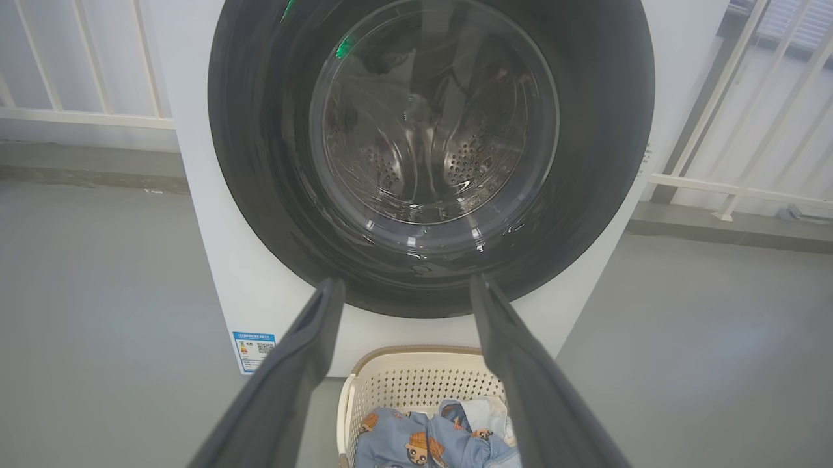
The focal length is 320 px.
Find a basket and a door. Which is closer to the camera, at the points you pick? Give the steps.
Basket: at (416, 384), depth: about 53.5 cm
Door: at (260, 163), depth: about 34.7 cm
Depths: 34.7 < 53.5
Closer to the camera: door
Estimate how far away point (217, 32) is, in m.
0.281
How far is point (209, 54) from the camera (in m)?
0.302
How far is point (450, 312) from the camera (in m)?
0.452
